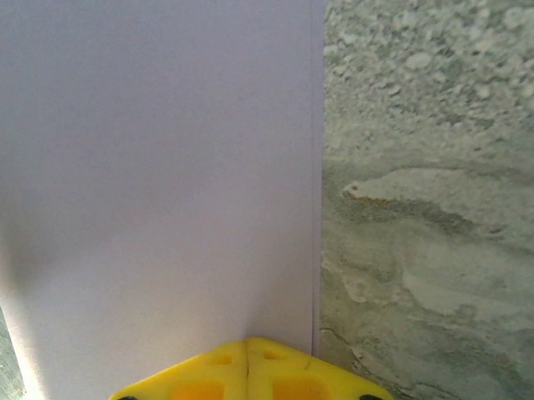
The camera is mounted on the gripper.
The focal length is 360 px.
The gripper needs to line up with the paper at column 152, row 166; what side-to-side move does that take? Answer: 2.4 centimetres left.
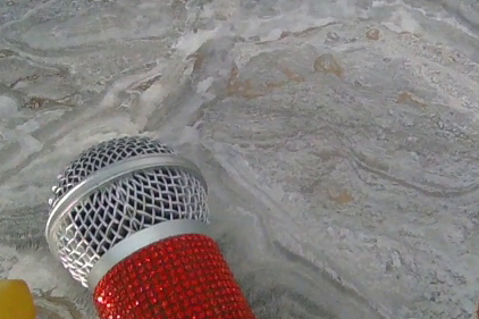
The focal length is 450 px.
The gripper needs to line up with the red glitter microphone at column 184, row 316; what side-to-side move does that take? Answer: 1.7 centimetres left.
